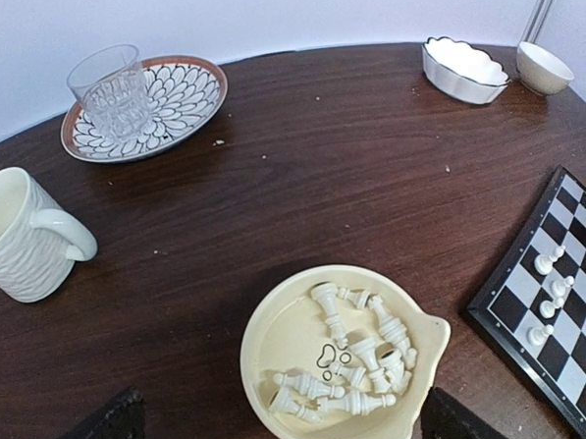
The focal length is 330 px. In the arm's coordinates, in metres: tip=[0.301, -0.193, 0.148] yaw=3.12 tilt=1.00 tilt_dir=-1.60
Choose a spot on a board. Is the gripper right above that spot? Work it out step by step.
Board: pixel (504, 310)
Spot straight below the gripper: (282, 420)
Gap right in the picture: about 0.184 m
Gap up in the picture: about 0.069 m
Picture right, in the arm's axes = (cos(yaw), sin(yaw)) = (cos(3.12), sin(3.12)) = (-1.000, 0.022)
Picture up, in the arm's axes = (-sin(yaw), cos(yaw)) = (-0.022, -1.000)
Move = gap right * picture right + gap up * picture up = 0.184 * (-1.000, 0.022) + 0.069 * (-0.022, -1.000) = (-0.186, -0.065) m
Target = tip + move = (0.301, -0.193) + (-0.186, -0.065) = (0.115, -0.258) m
Length of the move = sqrt((-0.186)^2 + (-0.065)^2) = 0.197 m
Lined up (within 0.02 m)? 0.197 >= 0.02, so no
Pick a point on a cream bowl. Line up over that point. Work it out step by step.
Cream bowl: pixel (286, 337)
Spot straight below the gripper: (282, 420)
Gap right in the picture: about 0.003 m
Gap up in the picture: about 0.059 m
Picture right, in the arm's axes = (cos(yaw), sin(yaw)) = (cos(3.12), sin(3.12)) = (-1.000, 0.022)
Picture up, in the arm's axes = (-sin(yaw), cos(yaw)) = (-0.022, -1.000)
Move = gap right * picture right + gap up * picture up = 0.003 * (-1.000, 0.022) + 0.059 * (-0.022, -1.000) = (-0.004, -0.059) m
Target = tip + move = (0.301, -0.193) + (-0.004, -0.059) = (0.297, -0.252) m
Length of the move = sqrt((-0.004)^2 + (-0.059)^2) = 0.059 m
Already lined up (within 0.02 m)? 0.059 >= 0.02, so no
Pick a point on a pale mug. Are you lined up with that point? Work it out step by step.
Pale mug: pixel (18, 235)
Spot straight below the gripper: (282, 420)
Gap right in the picture: about -0.203 m
Gap up in the picture: about 0.104 m
Picture right, in the arm's axes = (cos(yaw), sin(yaw)) = (cos(3.12), sin(3.12)) = (-1.000, 0.022)
Picture up, in the arm's axes = (-sin(yaw), cos(yaw)) = (-0.022, -1.000)
Move = gap right * picture right + gap up * picture up = -0.203 * (-1.000, 0.022) + 0.104 * (-0.022, -1.000) = (0.201, -0.108) m
Target = tip + move = (0.301, -0.193) + (0.201, -0.108) = (0.502, -0.301) m
Length of the move = sqrt(0.201^2 + (-0.108)^2) = 0.228 m
Lined up (within 0.02 m)? 0.228 >= 0.02, so no
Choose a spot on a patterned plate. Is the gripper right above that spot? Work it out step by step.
Patterned plate: pixel (187, 87)
Spot straight below the gripper: (282, 420)
Gap right in the picture: about -0.123 m
Gap up in the picture: about 0.366 m
Picture right, in the arm's axes = (cos(yaw), sin(yaw)) = (cos(3.12), sin(3.12)) = (-1.000, 0.022)
Picture up, in the arm's axes = (-sin(yaw), cos(yaw)) = (-0.022, -1.000)
Move = gap right * picture right + gap up * picture up = -0.123 * (-1.000, 0.022) + 0.366 * (-0.022, -1.000) = (0.115, -0.369) m
Target = tip + move = (0.301, -0.193) + (0.115, -0.369) = (0.416, -0.562) m
Length of the move = sqrt(0.115^2 + (-0.369)^2) = 0.387 m
Lined up (within 0.02 m)? 0.387 >= 0.02, so no
